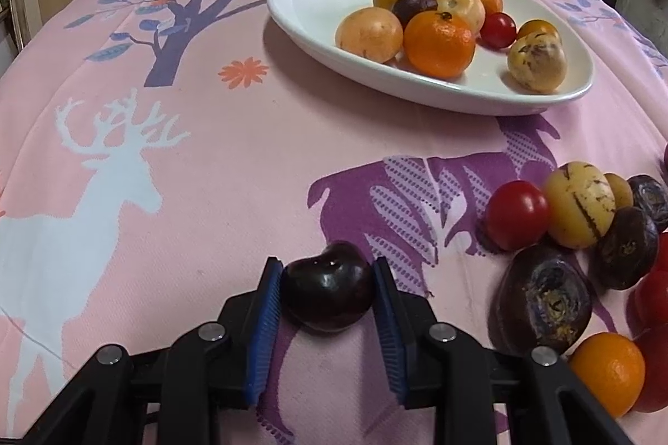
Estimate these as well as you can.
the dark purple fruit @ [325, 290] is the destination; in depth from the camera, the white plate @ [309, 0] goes closer
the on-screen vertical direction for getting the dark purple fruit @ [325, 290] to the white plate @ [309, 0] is up
